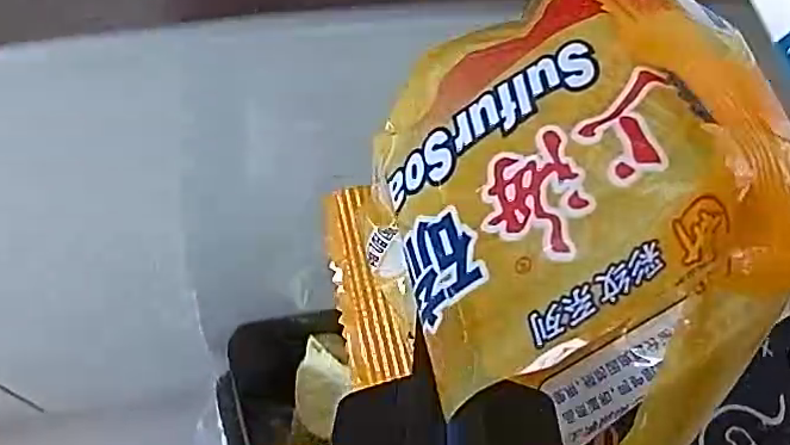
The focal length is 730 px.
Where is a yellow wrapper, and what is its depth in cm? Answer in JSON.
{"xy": [591, 234], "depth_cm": 9.6}
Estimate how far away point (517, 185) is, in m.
0.101
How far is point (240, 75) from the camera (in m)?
0.224
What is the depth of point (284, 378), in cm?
56.0
